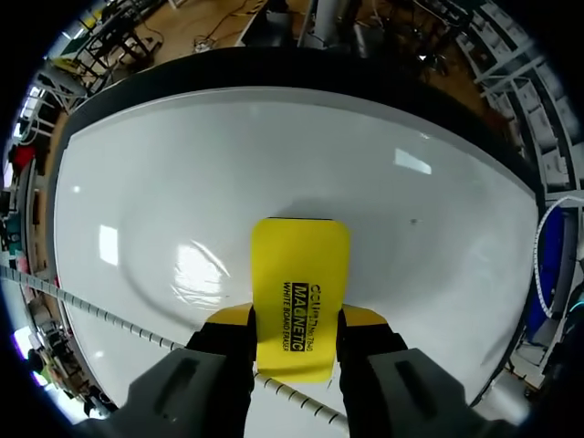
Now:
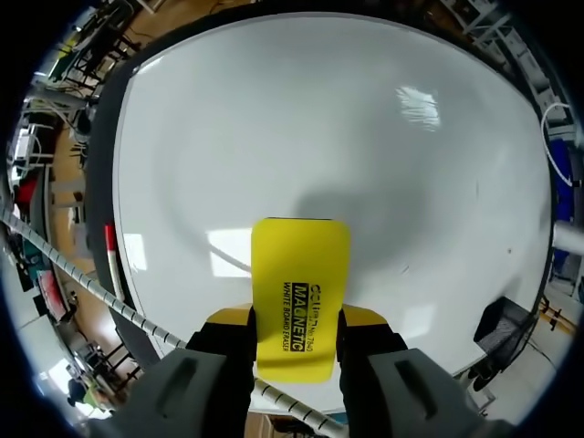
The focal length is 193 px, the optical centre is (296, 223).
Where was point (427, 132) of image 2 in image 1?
hidden
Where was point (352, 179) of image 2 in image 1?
[161, 345]
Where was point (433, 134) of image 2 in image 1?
hidden
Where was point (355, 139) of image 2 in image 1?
[159, 316]
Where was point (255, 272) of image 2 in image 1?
moved
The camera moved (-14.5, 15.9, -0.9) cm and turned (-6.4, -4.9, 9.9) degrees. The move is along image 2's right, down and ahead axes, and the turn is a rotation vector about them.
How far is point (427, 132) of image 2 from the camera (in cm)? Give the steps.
Match in image 1: hidden, so can't triangulate
Depth by eye ≈ 14.4 cm
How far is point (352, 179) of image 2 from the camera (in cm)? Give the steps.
Match in image 1: (161, 345)
Lens distortion: too large to triangulate
Depth by eye ≈ 15.4 cm
